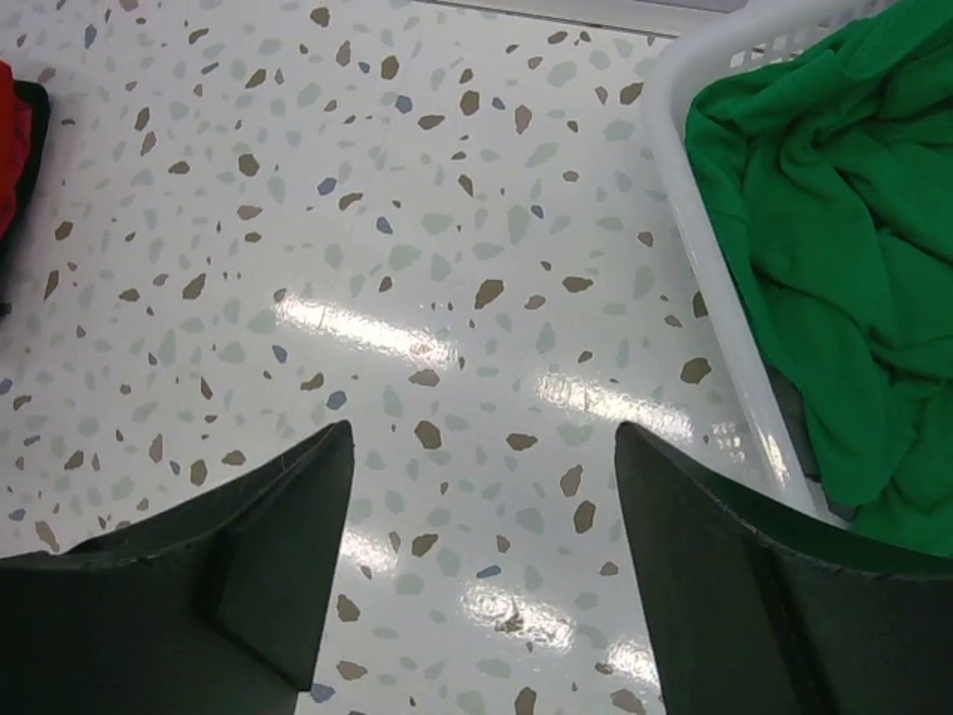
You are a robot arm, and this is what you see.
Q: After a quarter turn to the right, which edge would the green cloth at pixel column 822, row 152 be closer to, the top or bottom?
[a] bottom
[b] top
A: a
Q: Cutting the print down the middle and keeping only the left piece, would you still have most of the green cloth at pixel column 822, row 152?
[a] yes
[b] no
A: b
